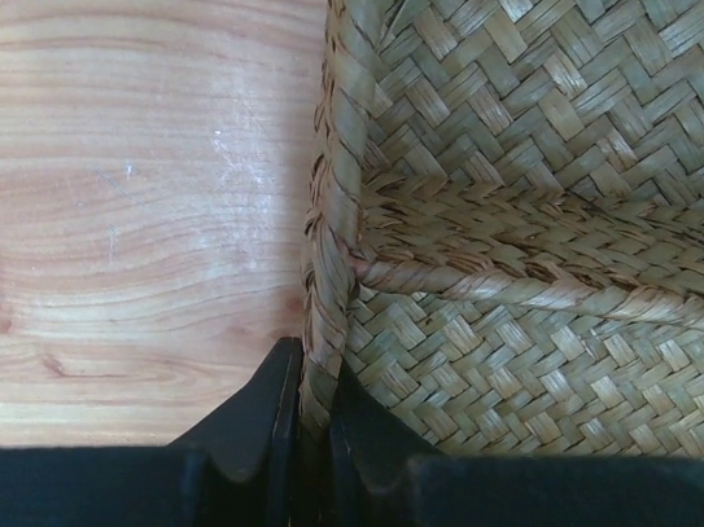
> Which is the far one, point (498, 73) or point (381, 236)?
point (498, 73)
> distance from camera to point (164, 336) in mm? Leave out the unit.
158
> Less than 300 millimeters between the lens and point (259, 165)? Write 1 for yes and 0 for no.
1
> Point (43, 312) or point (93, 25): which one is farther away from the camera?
point (43, 312)
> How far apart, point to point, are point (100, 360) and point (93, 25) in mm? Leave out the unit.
92
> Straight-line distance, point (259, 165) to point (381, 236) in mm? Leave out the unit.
46
